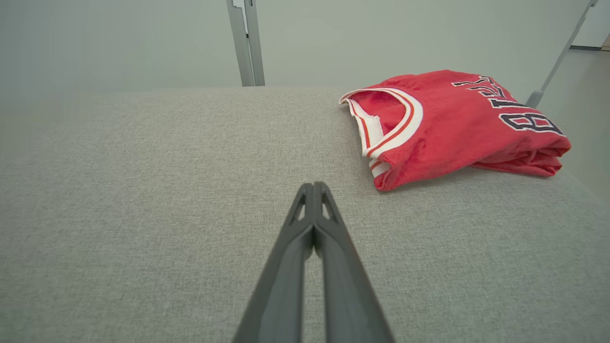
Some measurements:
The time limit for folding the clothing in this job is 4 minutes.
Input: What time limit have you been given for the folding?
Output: The time limit for folding is 4 minutes.
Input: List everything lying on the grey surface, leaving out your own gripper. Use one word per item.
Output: Jersey
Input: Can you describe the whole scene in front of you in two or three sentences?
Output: A crumpled red jersey with white trim and dark, white-outlined lettering lies towards the back right of a plain grey surface. My grey gripper fingers point forward from the bottom of the view, and the rest of the surface is clear. Behind it are a pale background and some grey metal posts.
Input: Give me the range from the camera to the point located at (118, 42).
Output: 61.6 centimeters
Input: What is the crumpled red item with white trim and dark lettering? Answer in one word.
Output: Jersey
